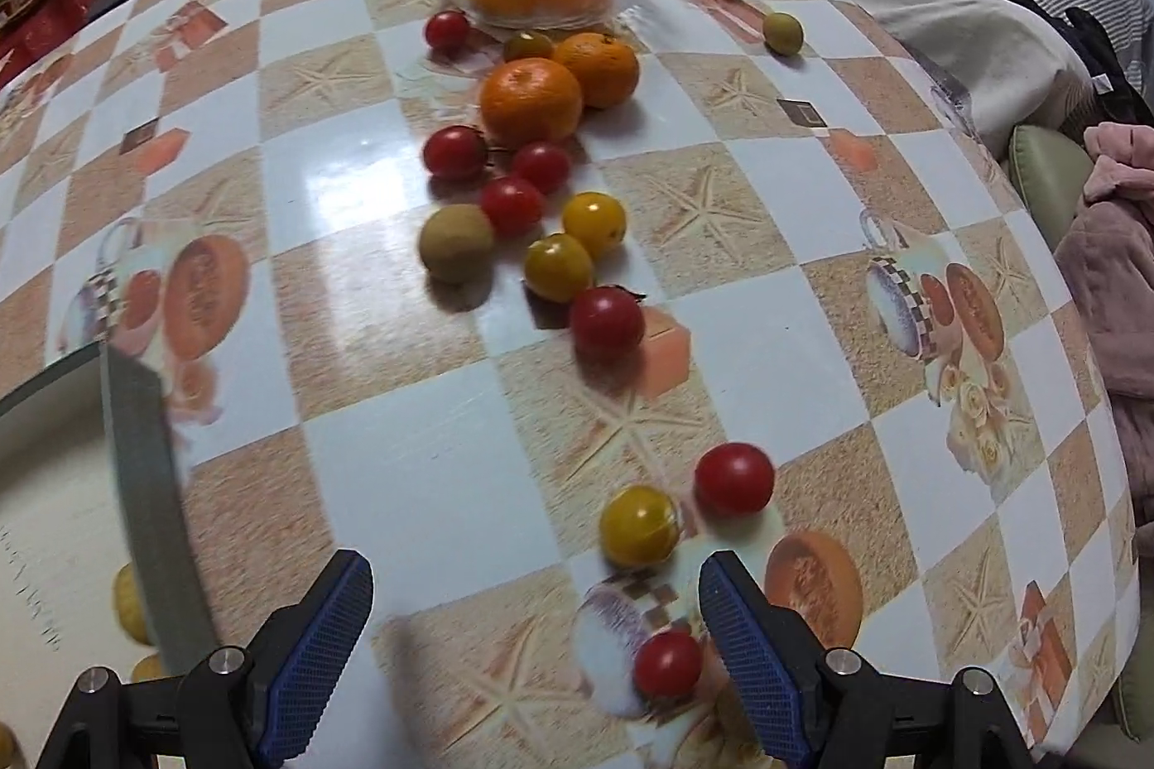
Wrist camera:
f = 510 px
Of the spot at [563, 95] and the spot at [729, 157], the spot at [729, 157] is lower.
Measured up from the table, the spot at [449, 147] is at 1.7 cm.
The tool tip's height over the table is 1.6 cm.
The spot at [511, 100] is 2.6 cm above the table.
